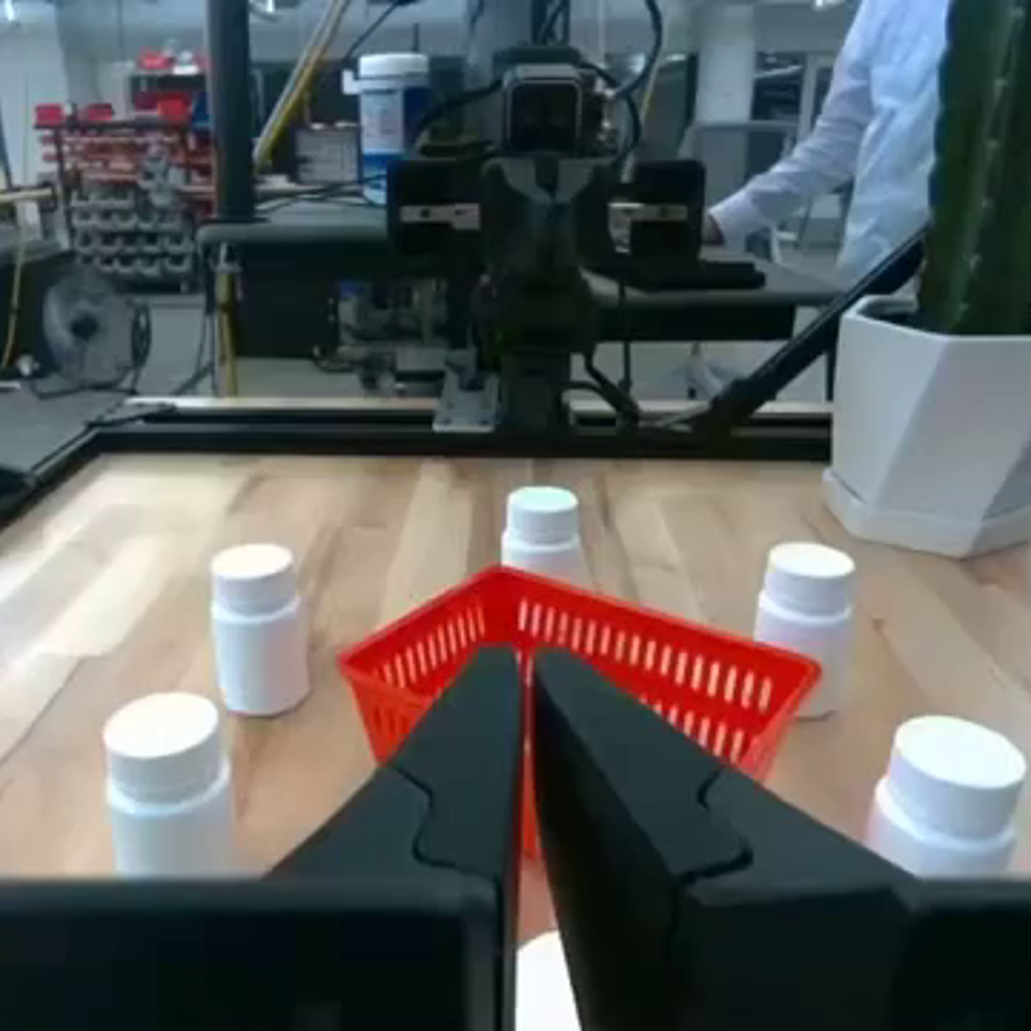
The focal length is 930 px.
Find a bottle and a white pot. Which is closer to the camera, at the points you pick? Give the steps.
Bottle: at (161, 734), depth: about 26.9 cm
White pot: at (952, 399), depth: about 49.8 cm
Depths: 26.9 < 49.8
Closer to the camera: bottle
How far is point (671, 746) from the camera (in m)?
0.08
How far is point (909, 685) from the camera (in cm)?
37.1
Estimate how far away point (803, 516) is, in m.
0.51
